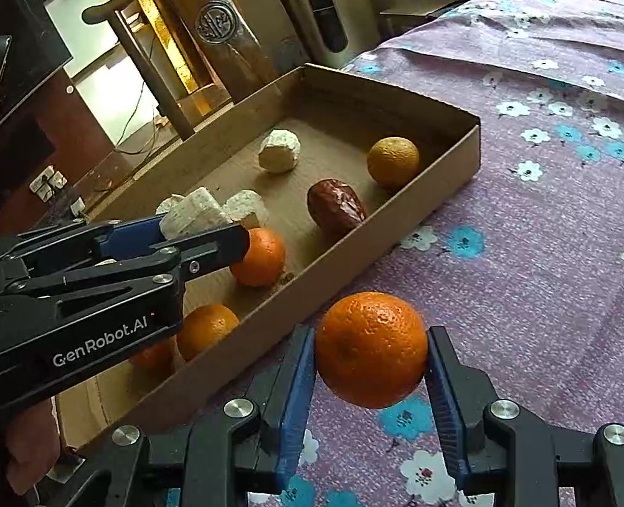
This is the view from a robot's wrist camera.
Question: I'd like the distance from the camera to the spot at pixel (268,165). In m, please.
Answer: 0.279

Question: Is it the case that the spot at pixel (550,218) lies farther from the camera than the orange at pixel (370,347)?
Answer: yes

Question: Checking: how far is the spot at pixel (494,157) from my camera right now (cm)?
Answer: 23.4

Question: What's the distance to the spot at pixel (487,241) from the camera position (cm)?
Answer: 19.7

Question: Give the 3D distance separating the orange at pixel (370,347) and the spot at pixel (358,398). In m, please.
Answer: 0.018

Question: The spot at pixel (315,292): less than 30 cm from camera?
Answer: yes

